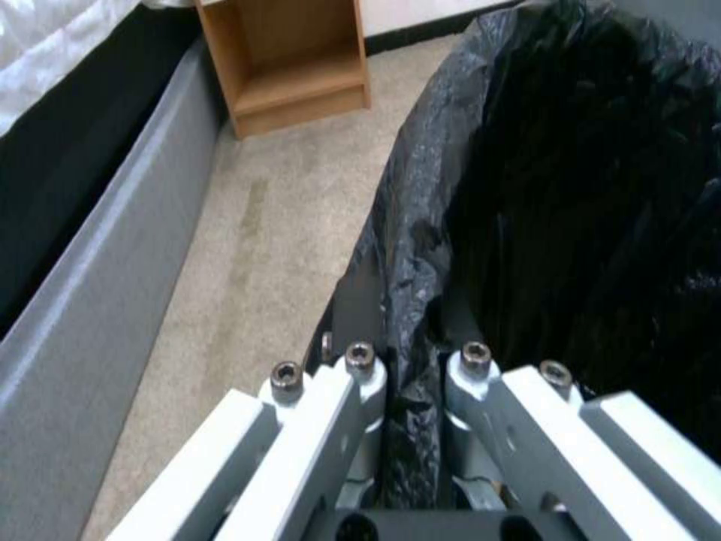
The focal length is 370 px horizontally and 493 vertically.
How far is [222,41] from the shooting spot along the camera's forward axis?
994 millimetres

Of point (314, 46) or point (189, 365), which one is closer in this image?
point (189, 365)

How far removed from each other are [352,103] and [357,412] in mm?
1022

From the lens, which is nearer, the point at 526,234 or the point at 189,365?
the point at 526,234

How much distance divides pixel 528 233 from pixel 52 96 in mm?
642

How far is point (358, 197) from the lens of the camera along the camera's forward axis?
2.614 ft

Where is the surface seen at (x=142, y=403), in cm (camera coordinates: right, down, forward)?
(-33.6, 15.5, 56.4)

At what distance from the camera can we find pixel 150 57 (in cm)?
79.9

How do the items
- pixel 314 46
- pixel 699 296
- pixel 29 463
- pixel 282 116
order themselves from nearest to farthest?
pixel 699 296
pixel 29 463
pixel 282 116
pixel 314 46

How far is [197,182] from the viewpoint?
868 millimetres

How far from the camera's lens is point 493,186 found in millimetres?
176

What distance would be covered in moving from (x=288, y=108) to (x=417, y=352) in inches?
40.41

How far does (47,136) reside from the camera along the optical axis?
504 millimetres

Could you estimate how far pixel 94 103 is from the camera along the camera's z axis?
60.3 cm

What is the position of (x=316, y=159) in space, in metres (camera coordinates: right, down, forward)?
(-0.108, -0.208, 0.920)

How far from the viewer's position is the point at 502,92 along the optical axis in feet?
0.474

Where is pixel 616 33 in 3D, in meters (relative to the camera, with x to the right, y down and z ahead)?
(0.107, -0.074, 0.151)

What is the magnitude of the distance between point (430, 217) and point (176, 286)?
0.716 metres

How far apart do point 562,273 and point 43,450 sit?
544mm

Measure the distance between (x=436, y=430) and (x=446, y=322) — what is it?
22 millimetres

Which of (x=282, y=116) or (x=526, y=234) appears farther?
(x=282, y=116)

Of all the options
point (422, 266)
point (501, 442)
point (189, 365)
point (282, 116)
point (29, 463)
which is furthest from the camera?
point (282, 116)

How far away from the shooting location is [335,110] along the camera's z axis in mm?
1041
